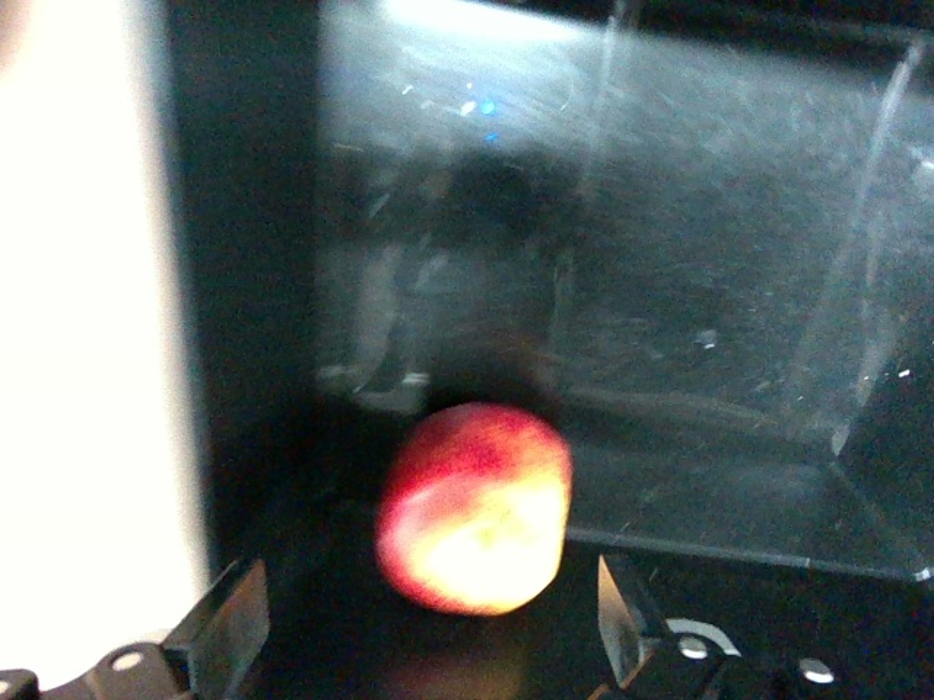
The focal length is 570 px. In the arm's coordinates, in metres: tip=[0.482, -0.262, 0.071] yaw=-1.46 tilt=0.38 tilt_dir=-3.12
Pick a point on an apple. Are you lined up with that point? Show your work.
Apple: at (472, 518)
Spot straight below the gripper: (445, 485)
Error right in the picture ≈ 0.009 m
Error up in the picture ≈ -0.010 m
Picture right, in the arm's axes = (cos(yaw), sin(yaw)) = (cos(-1.46), sin(-1.46)) = (0.111, -0.994)
Picture up, in the arm's axes = (-sin(yaw), cos(yaw)) = (0.994, 0.111)
Move = error right × picture right + error up × picture up = 0.009 × (0.111, -0.994) + (-0.010) × (0.994, 0.111) = (-0.009, -0.010) m
Target = tip + move = (0.482, -0.262) + (-0.009, -0.010) = (0.473, -0.272) m
Distance to move = √((-0.009)² + (-0.010)²) = 0.013 m
Lined up (within 0.02 m)? 0.013 < 0.02, so yes
